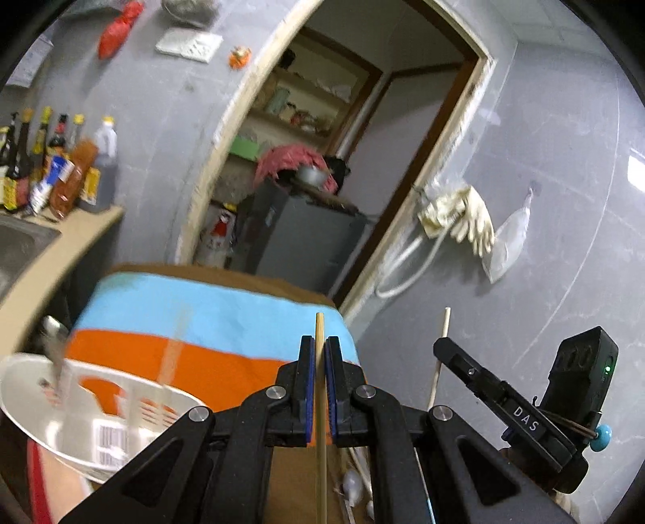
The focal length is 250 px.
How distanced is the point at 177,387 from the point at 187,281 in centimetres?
22.0

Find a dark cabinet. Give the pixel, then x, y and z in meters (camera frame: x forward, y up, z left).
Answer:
(306,238), at (1.220, 0.210, 0.062)

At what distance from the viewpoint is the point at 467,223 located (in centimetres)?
69.1

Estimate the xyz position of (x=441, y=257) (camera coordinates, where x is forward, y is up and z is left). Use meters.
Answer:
(0.864, 0.090, -0.466)

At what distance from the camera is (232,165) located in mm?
1709

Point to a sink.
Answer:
[20,246]

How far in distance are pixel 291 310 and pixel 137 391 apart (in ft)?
1.250

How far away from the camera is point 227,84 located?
465mm

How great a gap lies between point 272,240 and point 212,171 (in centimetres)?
56.6

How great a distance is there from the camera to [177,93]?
425mm

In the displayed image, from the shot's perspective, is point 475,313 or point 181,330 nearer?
point 181,330

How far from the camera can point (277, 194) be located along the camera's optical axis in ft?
3.847

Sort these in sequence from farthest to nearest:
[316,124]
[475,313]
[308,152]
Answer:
[316,124], [308,152], [475,313]

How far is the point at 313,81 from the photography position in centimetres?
151.6

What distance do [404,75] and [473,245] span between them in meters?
1.549

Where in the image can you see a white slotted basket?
[24, 403]

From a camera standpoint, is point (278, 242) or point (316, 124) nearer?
point (278, 242)

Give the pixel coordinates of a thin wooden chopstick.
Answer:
(320, 463)

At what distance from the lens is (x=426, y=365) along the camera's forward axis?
810 millimetres

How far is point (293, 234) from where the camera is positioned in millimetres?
1179

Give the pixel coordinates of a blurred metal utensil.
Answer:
(55, 350)

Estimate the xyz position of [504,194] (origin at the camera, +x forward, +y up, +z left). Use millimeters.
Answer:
(653, 303, -650)
